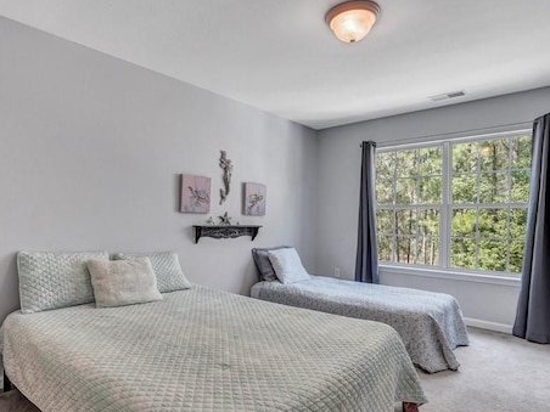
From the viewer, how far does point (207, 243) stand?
348cm

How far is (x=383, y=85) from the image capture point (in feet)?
11.3

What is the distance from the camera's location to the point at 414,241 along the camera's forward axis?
4.37 meters

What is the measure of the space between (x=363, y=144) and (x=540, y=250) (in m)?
2.11

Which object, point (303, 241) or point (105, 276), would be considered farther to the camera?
point (303, 241)

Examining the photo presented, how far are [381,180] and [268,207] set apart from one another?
1537mm

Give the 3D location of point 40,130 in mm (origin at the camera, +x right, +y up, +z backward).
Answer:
(-1608, 515, -2361)

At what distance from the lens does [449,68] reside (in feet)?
10.2

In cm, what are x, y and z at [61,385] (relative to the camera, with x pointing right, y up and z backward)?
(-88, -74, -138)

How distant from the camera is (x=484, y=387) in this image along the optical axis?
2.45 m

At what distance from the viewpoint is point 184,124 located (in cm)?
328

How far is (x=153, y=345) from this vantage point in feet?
5.23

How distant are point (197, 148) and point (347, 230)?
7.60 feet

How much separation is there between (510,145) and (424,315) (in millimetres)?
2237

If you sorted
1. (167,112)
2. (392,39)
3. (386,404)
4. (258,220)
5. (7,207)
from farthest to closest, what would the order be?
1. (258,220)
2. (167,112)
3. (392,39)
4. (7,207)
5. (386,404)

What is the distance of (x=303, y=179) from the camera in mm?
4790

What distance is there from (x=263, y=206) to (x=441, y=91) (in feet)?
6.92

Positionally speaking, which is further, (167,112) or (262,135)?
(262,135)

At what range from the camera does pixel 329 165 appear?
4.95 meters

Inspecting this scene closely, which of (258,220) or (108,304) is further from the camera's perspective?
(258,220)

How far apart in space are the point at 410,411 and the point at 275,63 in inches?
102

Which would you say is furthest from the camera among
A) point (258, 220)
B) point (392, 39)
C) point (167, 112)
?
point (258, 220)

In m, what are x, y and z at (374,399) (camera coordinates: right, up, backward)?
(0.44, -0.86, -1.58)
